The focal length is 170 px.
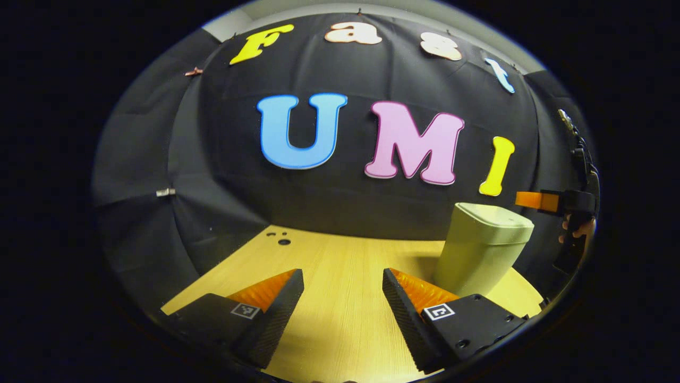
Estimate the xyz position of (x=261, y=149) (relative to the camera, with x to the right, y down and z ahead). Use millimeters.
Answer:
(-309, -213, 594)

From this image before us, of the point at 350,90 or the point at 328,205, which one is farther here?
the point at 328,205

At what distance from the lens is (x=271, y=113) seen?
1.758 feet

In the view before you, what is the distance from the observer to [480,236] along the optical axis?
23.6 cm

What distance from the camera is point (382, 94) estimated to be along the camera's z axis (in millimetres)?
480

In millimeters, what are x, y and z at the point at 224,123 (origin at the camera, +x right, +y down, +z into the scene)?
(-510, -369, 554)

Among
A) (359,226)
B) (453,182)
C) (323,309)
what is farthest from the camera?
(359,226)

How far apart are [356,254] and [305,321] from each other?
14.06 inches

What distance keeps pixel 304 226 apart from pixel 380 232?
1.098 ft

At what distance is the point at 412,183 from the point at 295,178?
1.459 feet

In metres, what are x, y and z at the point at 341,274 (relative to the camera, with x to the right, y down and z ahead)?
(0.005, 0.272, 0.476)

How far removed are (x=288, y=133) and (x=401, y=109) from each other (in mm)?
416

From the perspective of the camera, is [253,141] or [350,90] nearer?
[350,90]

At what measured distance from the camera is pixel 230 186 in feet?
2.18

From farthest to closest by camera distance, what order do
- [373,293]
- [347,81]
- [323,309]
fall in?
1. [347,81]
2. [373,293]
3. [323,309]

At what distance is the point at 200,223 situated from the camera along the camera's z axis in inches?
23.07

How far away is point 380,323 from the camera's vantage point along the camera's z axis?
0.918 feet

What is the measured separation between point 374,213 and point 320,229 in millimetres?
250

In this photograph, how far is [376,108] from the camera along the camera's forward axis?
50.0cm

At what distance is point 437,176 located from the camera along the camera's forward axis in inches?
21.83

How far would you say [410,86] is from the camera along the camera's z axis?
45.1 cm

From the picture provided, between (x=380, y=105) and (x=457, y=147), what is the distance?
1.092 feet
